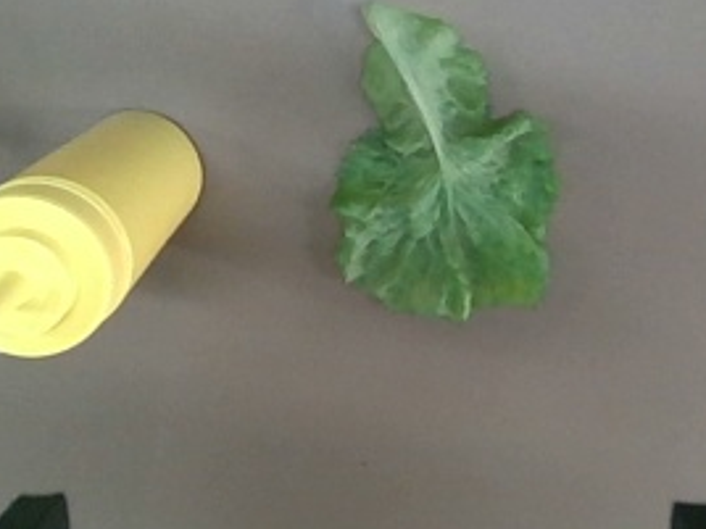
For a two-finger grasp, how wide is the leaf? 0.109 metres
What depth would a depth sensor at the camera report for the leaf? 0.515 metres
